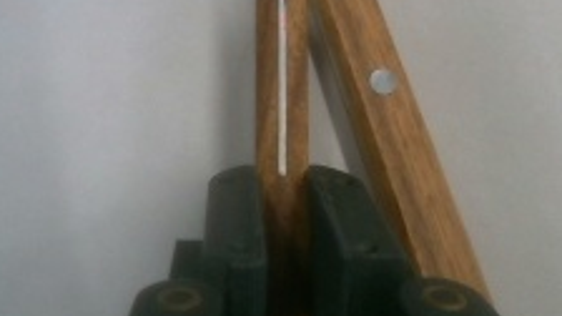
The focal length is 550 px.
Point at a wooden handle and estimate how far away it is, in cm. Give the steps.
Pixel: (412, 191)
Edge pixels: (354, 134), (417, 110)
Size in the image = √((417 - 354)² + (134 - 110)²) = 67 px
True size ≈ 1.4 cm
Depth = focal length × true size / size in the image = 550 × 1.4 / 67 = 11.5 cm
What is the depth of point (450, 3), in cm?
13.7
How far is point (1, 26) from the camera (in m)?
0.118
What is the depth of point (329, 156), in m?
0.125
